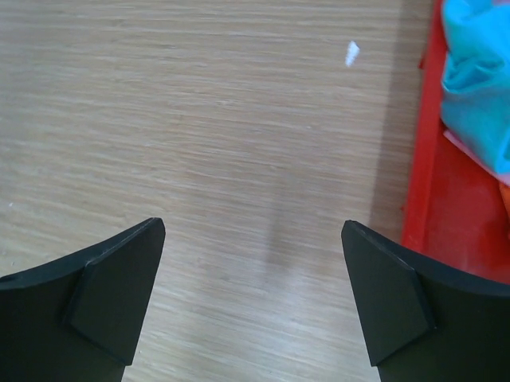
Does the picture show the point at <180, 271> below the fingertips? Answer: yes
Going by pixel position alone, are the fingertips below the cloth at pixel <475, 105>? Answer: yes
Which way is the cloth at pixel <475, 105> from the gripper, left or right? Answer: right
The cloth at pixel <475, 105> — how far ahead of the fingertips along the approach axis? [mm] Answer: 129mm
